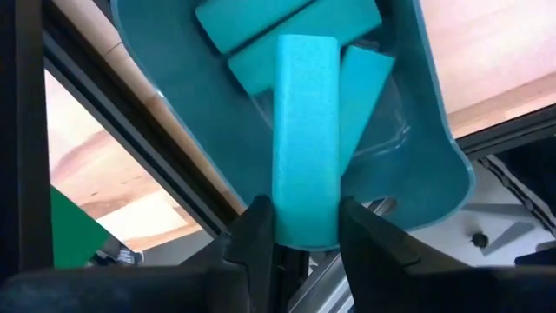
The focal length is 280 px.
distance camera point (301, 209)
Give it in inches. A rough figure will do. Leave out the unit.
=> 4
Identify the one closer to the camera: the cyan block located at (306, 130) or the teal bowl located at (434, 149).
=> cyan block
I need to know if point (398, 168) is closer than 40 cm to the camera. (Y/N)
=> Y
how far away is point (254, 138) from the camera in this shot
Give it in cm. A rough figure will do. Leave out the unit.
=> 16
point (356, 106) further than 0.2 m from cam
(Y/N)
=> N
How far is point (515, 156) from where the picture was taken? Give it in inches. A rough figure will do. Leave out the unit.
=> 7
